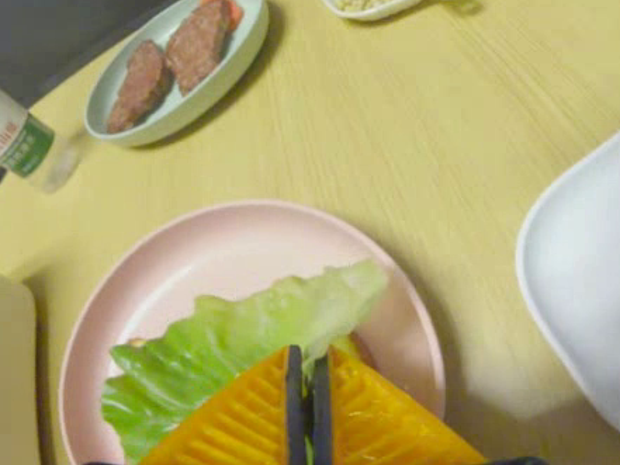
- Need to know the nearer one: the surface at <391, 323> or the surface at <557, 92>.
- the surface at <391, 323>
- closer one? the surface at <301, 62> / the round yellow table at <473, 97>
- the round yellow table at <473, 97>
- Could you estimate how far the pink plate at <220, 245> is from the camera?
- 25.2 cm
